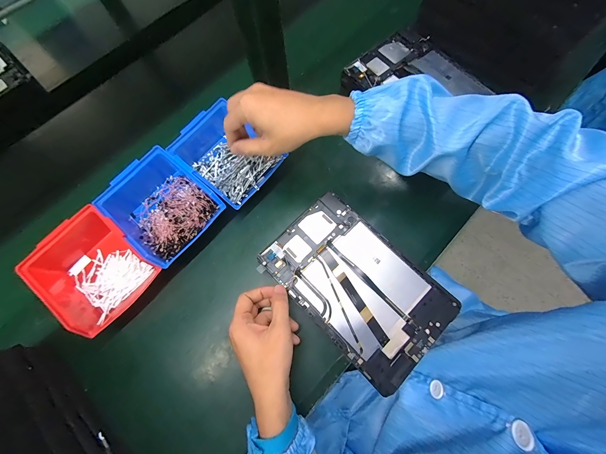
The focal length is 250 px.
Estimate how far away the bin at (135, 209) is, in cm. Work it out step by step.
Edge pixels: (125, 169), (195, 240)
Physical span: about 15.0 cm
Apparent span = sqrt((195 - 125)^2 + (240 - 169)^2) = 100 px
Depth = focal length * physical span / apparent span = 250 * 15.0 / 100 = 37.5 cm
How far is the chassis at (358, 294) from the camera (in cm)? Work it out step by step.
Edge pixels: (294, 221), (426, 353)
Physical span: about 25.3 cm
Apparent span = sqrt((426 - 294)^2 + (353 - 221)^2) = 187 px
Depth = focal length * physical span / apparent span = 250 * 25.3 / 187 = 33.8 cm
